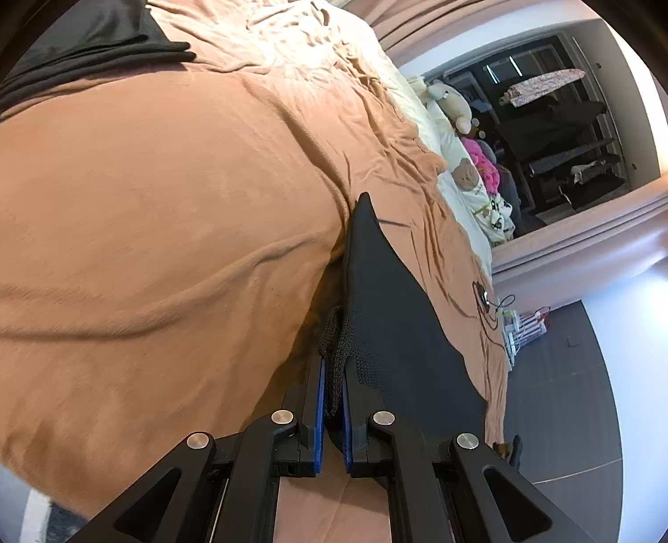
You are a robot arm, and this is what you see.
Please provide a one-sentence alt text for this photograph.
A black two-jawed gripper holds a piece of dark fabric above a bed in a bedroom.
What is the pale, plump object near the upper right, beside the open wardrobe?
It appears to be a light-coloured stuffed toy.
Compute the depth of pixel <116, 206> in camera coordinates. Round it.
about 13cm
distance camera the tan bed cover at <151, 207>
Round it.
about 15cm
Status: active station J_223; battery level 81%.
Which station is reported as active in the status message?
The active station is J_223.
Please tell me the depth of pixel <323, 210> as seen from the camera. Round it.
about 31cm
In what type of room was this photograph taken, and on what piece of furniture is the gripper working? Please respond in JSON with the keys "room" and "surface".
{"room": "bedroom", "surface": "bed"}
